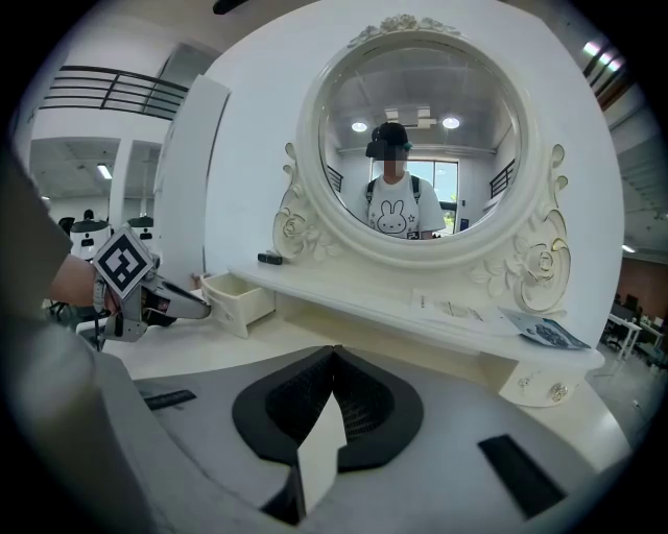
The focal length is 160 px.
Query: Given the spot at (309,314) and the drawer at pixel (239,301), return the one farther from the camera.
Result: My answer is the spot at (309,314).
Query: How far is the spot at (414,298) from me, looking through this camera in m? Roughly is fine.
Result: The depth is 0.22 meters.
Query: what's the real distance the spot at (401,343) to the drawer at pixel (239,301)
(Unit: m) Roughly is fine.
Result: Just about 0.28 meters.
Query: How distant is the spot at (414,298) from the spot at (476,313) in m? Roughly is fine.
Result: Just about 0.10 meters.
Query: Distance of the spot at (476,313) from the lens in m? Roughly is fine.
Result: The spot at (476,313) sits about 0.18 meters away.
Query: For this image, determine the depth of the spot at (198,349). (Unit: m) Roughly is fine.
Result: Roughly 0.18 meters from the viewpoint.
